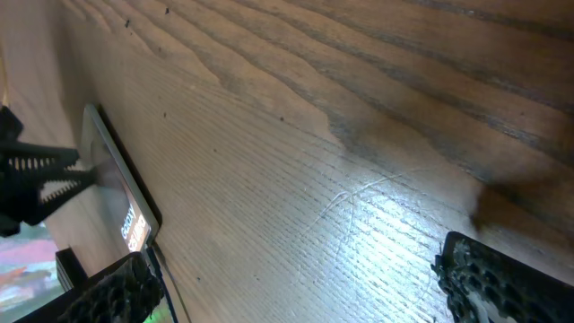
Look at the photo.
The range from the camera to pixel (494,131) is 9.5 centimeters.
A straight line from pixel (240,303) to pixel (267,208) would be 8.2 centimeters long.
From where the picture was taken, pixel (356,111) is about 12.4 centimeters away.
